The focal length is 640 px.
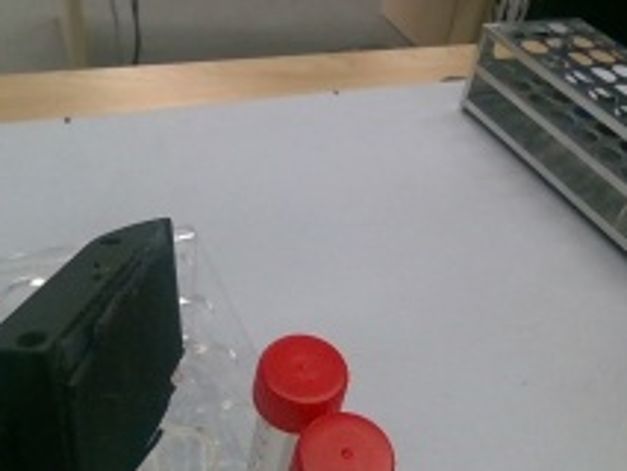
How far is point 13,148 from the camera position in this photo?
0.398m

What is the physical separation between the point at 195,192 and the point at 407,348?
6.33 inches

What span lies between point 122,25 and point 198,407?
1682 mm

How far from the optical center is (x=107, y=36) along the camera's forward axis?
1.716 m

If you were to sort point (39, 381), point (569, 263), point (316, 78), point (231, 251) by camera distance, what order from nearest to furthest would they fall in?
point (39, 381) < point (231, 251) < point (569, 263) < point (316, 78)

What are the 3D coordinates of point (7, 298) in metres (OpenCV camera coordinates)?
(-0.102, 0.021, 0.220)

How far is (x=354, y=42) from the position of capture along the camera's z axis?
2197mm

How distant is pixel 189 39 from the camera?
79.77 inches

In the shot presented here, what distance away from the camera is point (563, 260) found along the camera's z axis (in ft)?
1.274

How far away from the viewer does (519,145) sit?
459 millimetres

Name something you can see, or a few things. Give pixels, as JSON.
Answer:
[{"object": "small clear plastic rack", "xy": [207, 337]}]

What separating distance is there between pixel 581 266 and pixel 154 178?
0.267 m

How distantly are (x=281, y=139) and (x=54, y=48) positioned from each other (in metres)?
1.719

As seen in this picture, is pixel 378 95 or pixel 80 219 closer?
pixel 80 219

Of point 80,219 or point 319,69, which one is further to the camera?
point 319,69

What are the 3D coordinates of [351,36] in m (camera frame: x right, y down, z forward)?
(0.136, -0.691, 2.233)

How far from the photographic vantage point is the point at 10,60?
184.4 centimetres

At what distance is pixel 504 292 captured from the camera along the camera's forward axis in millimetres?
359
